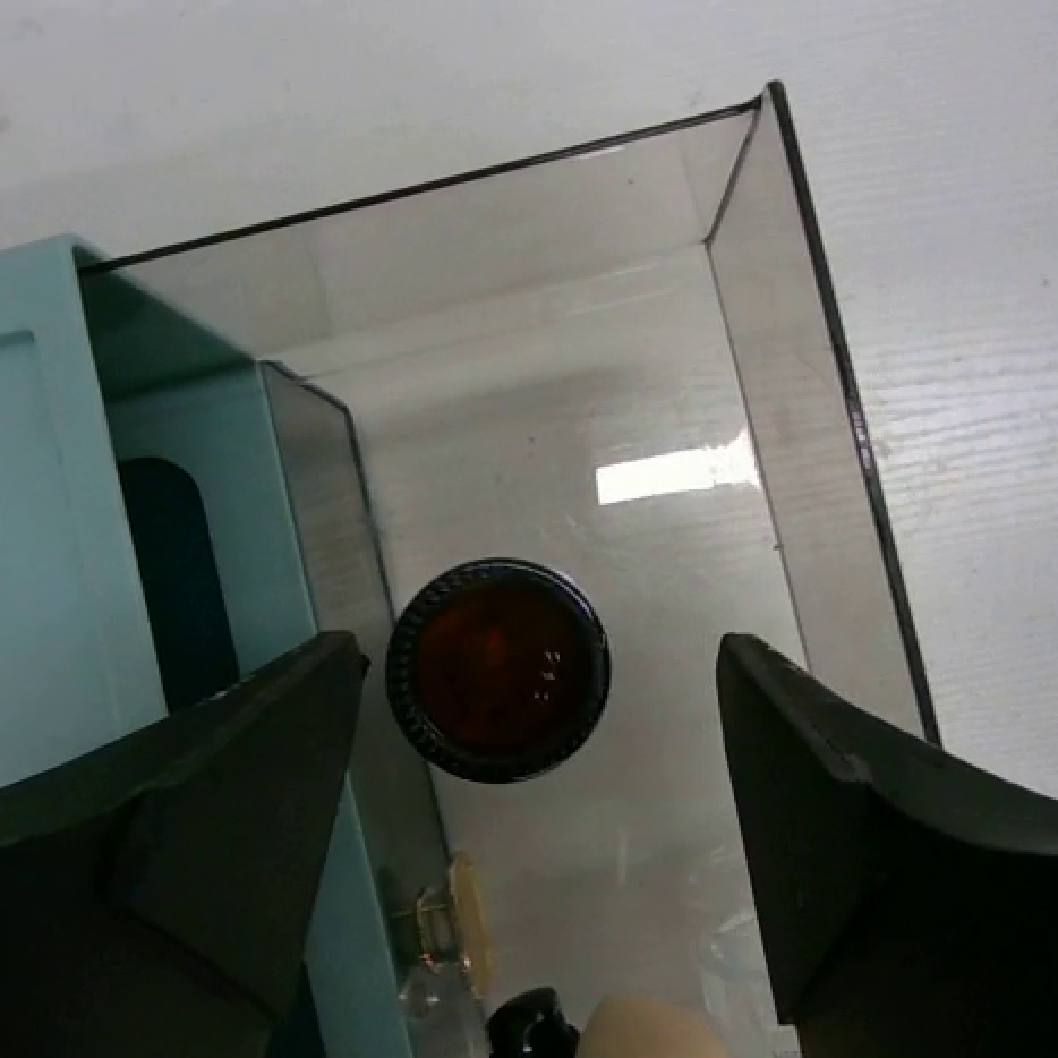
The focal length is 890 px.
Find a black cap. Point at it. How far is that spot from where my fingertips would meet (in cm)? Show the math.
Where the fingertips would meet: pixel (551, 653), depth ≈ 14.9 cm
Black cap: pixel (529, 1036), depth ≈ 18.9 cm
Ahead = object depth − fingertip depth = 18.9 − 14.9 = 4.0 cm
Right of the fingertips ≈ -0.6 cm
Down from the fingertips ≈ 8.7 cm
Distance = √(ahead² + right² + down²) = √(4.0² + (-0.6)² + 8.7²) = 9.6 cm
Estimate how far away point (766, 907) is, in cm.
12.2
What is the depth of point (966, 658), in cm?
29.4
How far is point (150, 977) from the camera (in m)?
0.08
